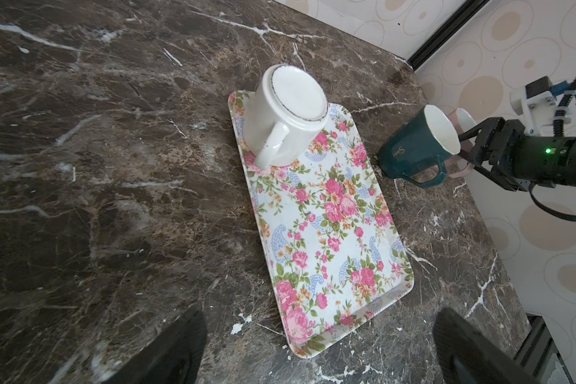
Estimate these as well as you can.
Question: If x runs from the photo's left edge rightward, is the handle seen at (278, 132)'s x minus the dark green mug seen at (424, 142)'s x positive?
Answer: No

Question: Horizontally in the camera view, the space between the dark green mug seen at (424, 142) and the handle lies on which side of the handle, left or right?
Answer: Right

